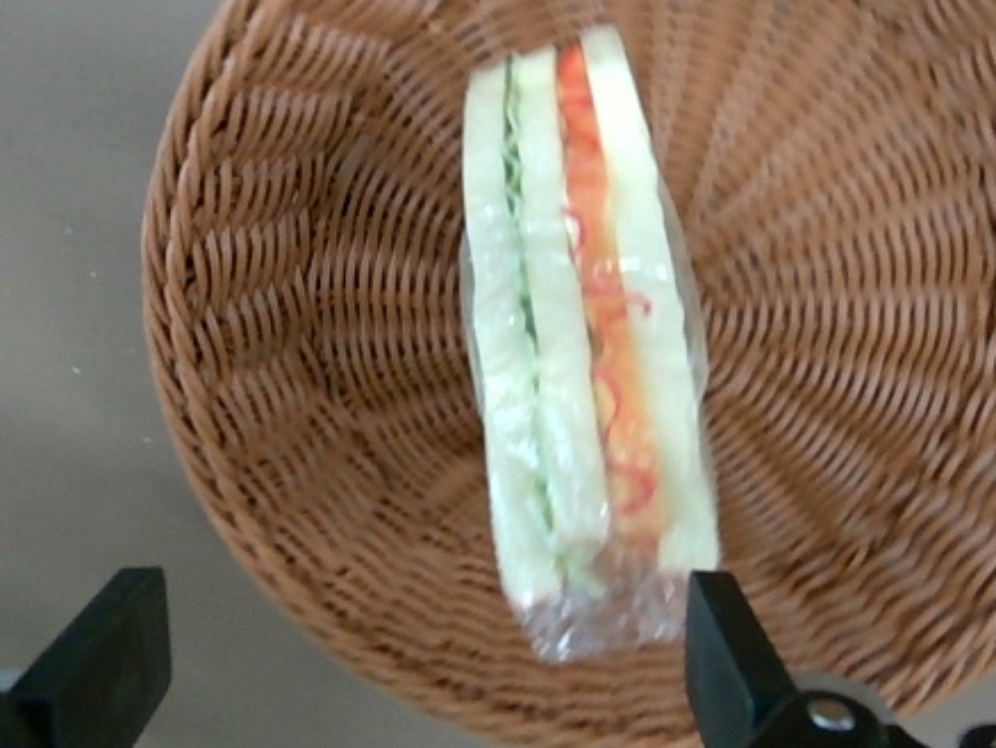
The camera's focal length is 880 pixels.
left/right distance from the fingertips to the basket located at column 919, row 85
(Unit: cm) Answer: 14.0 centimetres to the right
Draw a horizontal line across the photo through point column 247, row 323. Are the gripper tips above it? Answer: no
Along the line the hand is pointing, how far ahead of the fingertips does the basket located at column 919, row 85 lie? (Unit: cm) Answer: approximately 11.9 centimetres
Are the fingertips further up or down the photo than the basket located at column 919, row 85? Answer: down
